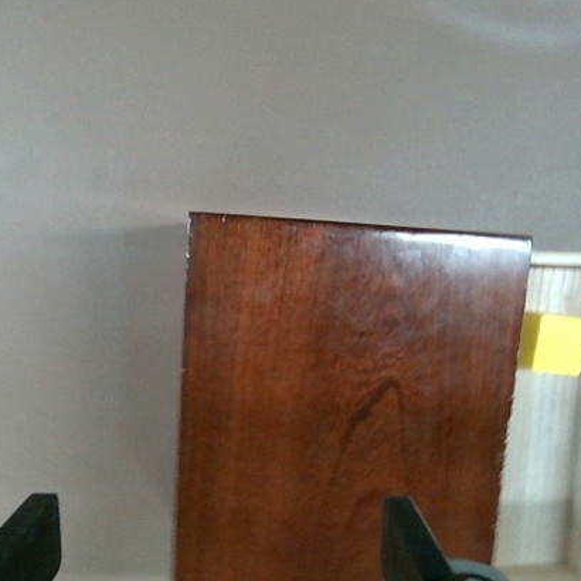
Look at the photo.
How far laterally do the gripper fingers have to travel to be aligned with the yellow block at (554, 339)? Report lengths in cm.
Right by 26.4 centimetres
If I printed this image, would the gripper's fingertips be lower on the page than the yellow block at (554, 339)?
Yes
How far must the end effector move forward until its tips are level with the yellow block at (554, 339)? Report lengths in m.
0.303 metres
